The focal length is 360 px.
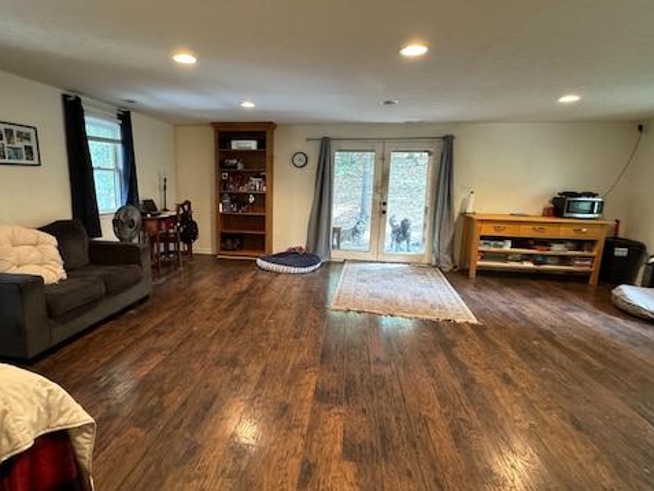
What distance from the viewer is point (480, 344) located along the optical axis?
10.0 ft

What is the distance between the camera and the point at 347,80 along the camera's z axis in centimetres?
313

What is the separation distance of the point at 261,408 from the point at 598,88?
12.9 ft

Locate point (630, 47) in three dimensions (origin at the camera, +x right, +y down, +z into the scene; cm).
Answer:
(187, -124, 247)

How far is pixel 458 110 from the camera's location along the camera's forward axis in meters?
4.55

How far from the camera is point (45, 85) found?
3.22 metres

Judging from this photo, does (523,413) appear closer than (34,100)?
Yes

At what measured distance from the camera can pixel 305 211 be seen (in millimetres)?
5986

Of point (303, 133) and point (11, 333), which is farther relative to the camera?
point (303, 133)

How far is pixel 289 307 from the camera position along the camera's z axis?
3650 millimetres

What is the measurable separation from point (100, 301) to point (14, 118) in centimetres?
184

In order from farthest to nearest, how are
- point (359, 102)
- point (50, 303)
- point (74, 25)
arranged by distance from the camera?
point (359, 102)
point (50, 303)
point (74, 25)

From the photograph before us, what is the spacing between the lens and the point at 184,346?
266cm

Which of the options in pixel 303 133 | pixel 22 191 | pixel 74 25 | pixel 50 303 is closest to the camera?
pixel 74 25

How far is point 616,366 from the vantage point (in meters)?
2.83

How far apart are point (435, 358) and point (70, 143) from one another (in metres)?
4.08

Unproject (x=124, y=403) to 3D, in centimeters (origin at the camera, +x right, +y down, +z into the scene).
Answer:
(-116, 90, 193)

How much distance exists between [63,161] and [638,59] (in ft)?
16.3

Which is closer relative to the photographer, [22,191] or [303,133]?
[22,191]

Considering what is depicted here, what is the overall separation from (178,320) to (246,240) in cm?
316

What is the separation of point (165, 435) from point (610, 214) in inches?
252

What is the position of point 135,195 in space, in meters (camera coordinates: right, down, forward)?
(-2.62, -0.68, 4.62)

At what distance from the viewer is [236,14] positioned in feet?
6.11
